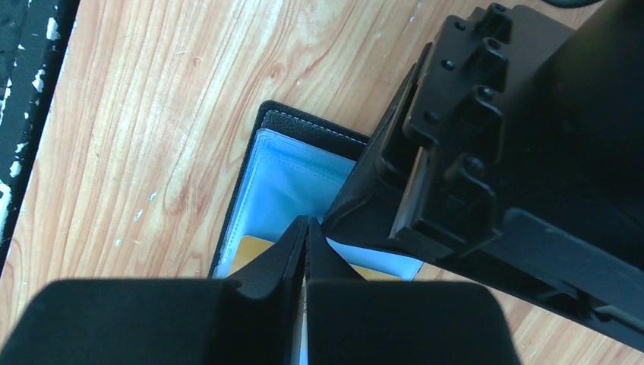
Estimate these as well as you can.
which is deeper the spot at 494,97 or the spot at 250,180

I'd go with the spot at 250,180.

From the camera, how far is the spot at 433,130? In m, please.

Close to 0.063 m.

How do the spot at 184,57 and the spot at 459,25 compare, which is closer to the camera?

The spot at 459,25 is closer to the camera.

